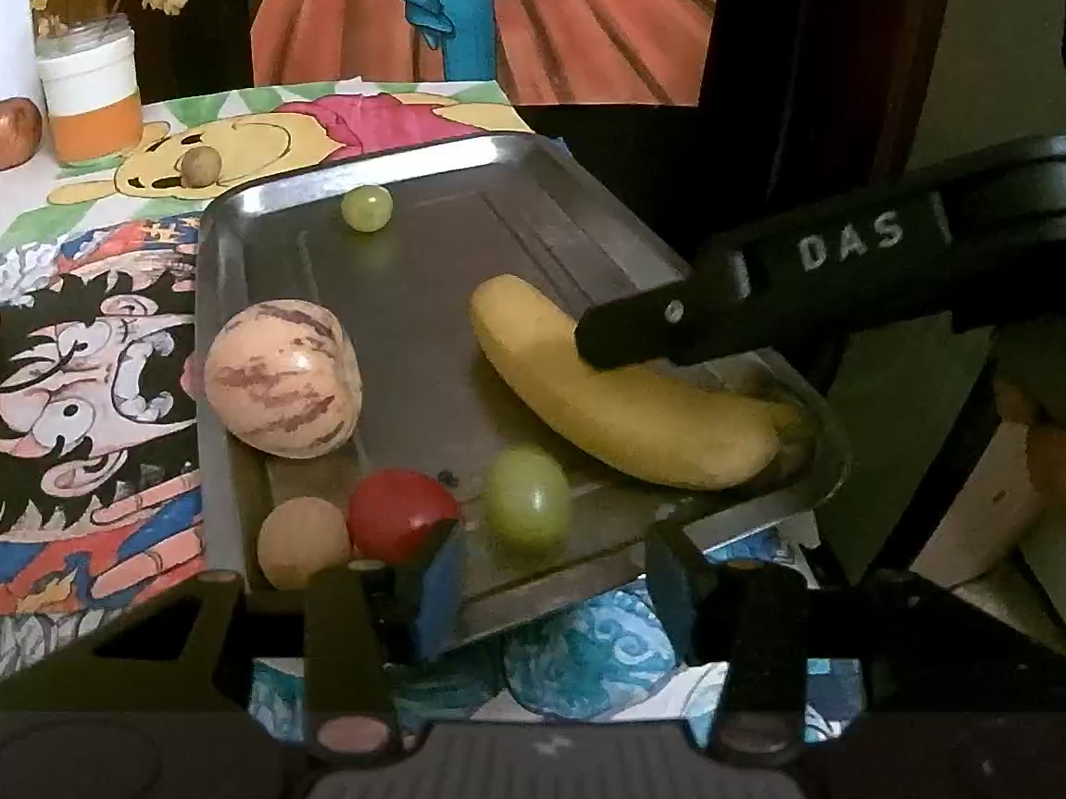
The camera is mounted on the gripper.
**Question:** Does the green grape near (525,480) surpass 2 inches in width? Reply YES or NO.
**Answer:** NO.

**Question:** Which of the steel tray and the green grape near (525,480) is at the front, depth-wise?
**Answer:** The green grape.

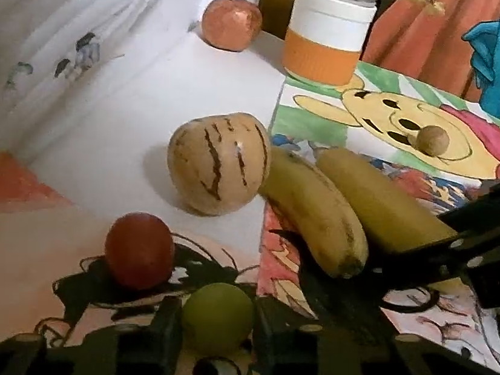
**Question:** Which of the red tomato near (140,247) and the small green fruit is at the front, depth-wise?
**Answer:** The small green fruit.

